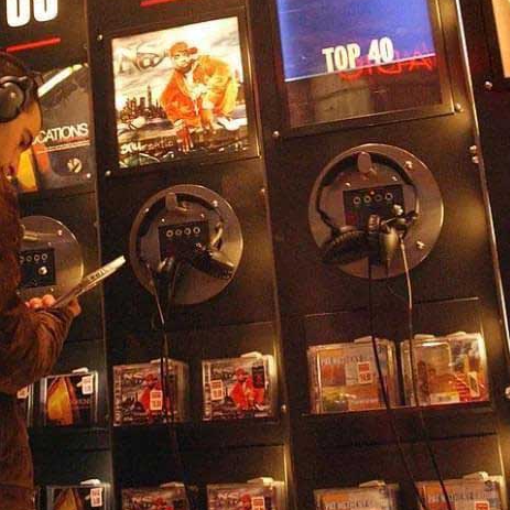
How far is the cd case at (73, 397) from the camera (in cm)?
298.2
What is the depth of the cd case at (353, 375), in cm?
249.6
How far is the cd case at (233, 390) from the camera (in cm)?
264.6
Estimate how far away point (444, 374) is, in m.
2.438
